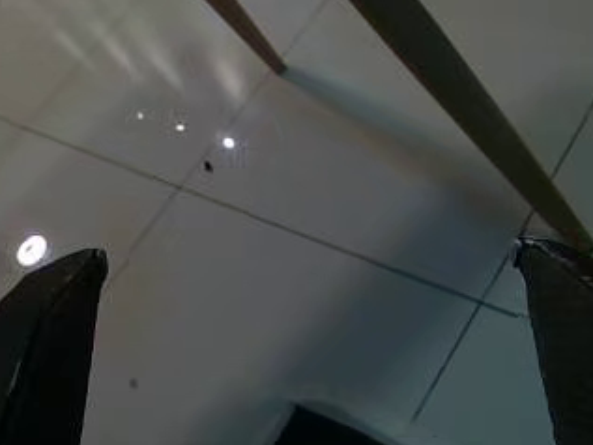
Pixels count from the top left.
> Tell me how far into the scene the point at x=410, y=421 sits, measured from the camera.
approx. 94.8 cm
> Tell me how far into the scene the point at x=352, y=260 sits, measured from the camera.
approx. 116.3 cm
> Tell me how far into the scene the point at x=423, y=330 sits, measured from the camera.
approx. 102.6 cm
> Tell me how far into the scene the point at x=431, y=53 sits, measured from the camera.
approx. 75.3 cm
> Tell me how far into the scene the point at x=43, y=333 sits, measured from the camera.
approx. 8.2 cm
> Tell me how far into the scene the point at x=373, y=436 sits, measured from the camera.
approx. 95.6 cm
